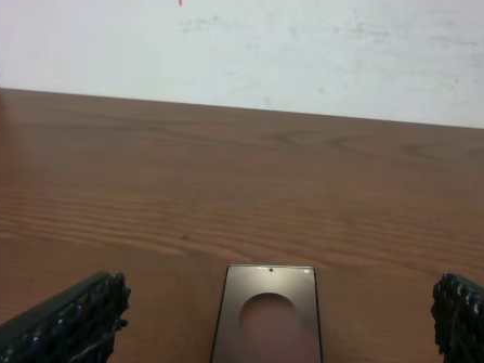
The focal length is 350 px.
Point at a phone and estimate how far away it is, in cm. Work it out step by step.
Pixel: (267, 326)
Edges: (219, 314), (318, 314)
Apparent size = 318 − 219 = 99 px
Actual size ≈ 7.7 cm
Distance from the camera = focal length × actual size / apparent size = 350 × 7.7 / 99 = 27.2 cm
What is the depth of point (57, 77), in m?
0.617
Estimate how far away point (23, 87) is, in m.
0.631
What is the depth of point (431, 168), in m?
0.477
